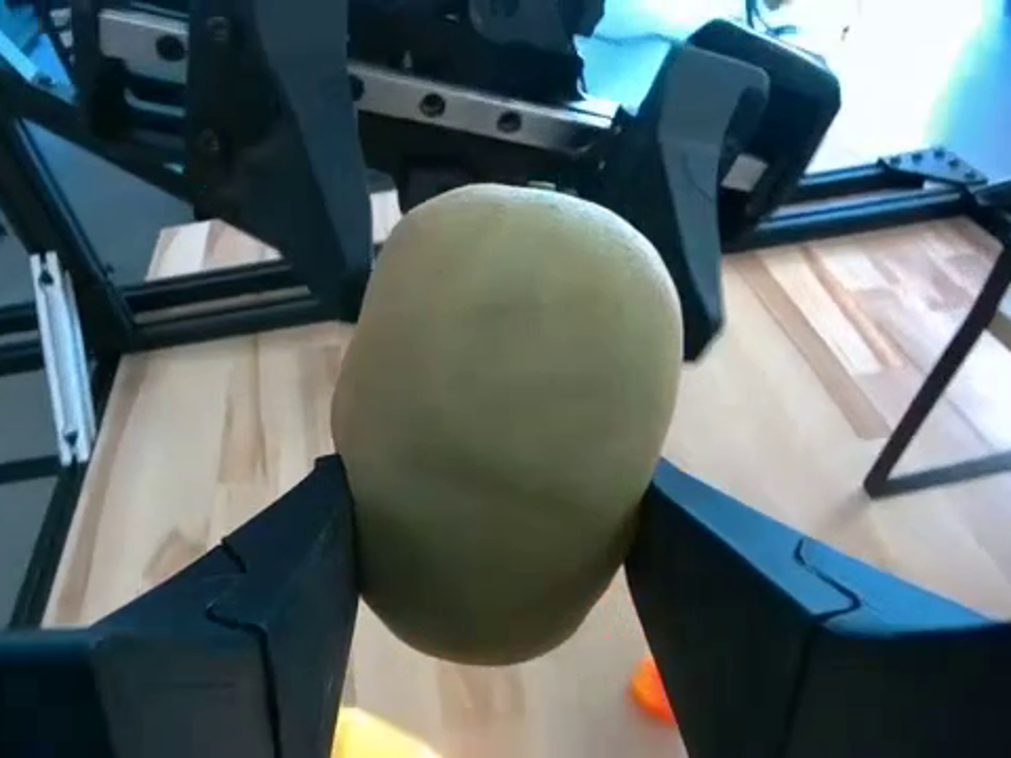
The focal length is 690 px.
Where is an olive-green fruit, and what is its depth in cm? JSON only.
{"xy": [506, 392], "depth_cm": 8.5}
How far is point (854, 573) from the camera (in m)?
0.066
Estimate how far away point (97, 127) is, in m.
0.164
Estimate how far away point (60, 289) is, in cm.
49.7
